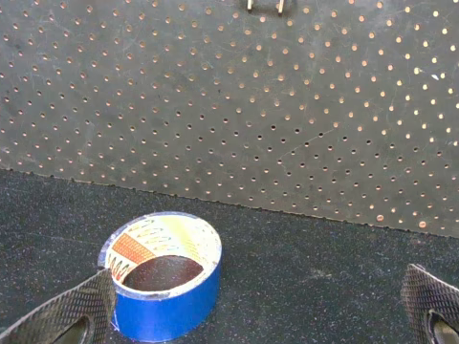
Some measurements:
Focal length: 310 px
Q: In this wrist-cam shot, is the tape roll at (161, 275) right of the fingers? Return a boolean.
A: false
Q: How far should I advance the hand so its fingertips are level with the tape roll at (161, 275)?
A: The tape roll at (161, 275) is 5.0 in ahead.
